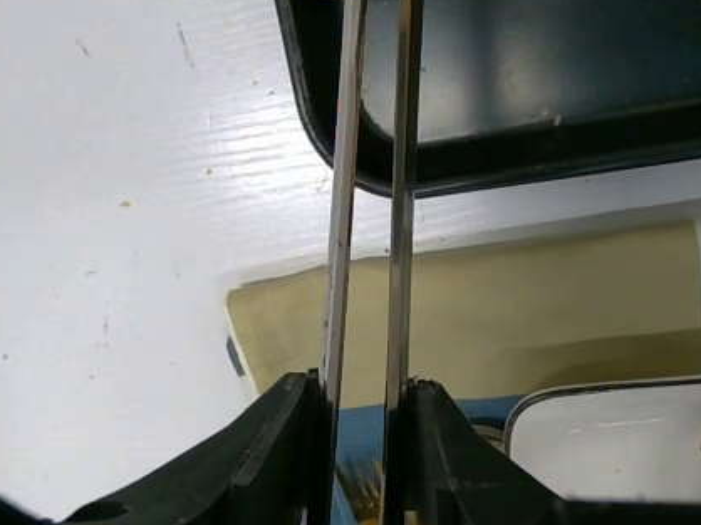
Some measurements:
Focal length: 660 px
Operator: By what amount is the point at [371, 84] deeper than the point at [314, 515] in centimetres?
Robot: About 12.0 cm.
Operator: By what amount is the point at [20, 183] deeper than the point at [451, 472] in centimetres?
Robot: About 21.6 cm.
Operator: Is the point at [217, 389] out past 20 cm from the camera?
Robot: Yes.
